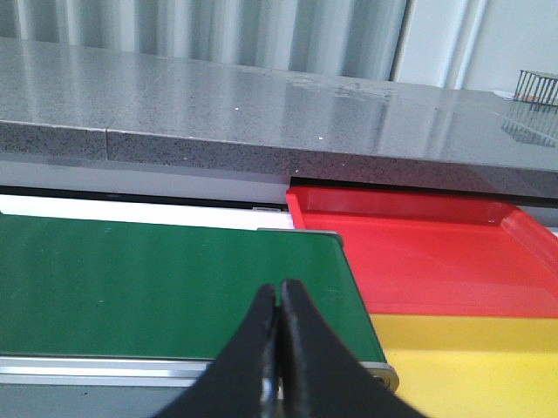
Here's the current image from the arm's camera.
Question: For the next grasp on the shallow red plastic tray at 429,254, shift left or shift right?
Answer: right

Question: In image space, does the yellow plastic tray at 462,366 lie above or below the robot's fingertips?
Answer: below

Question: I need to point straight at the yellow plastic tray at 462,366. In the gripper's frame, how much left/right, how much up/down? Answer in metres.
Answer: 0.148 m right / 0.183 m down

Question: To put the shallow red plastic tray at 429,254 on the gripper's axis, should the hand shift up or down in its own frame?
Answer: down

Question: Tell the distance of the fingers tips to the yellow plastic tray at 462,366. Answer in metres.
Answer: about 0.302 m

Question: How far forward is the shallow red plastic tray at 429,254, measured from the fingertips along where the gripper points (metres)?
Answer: about 0.358 m

